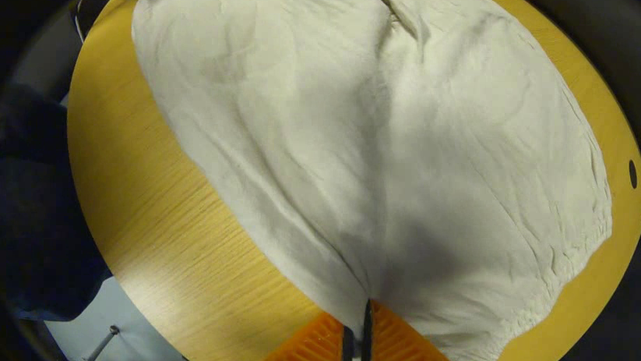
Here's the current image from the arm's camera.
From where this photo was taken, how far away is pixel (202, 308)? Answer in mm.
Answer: 126
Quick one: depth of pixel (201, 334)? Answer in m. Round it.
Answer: 0.12
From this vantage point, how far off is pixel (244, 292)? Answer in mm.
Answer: 126
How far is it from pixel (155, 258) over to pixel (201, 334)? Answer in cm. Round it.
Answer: 6
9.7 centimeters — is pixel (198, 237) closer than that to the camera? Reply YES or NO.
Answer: NO.
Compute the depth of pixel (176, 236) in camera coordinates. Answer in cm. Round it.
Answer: 13
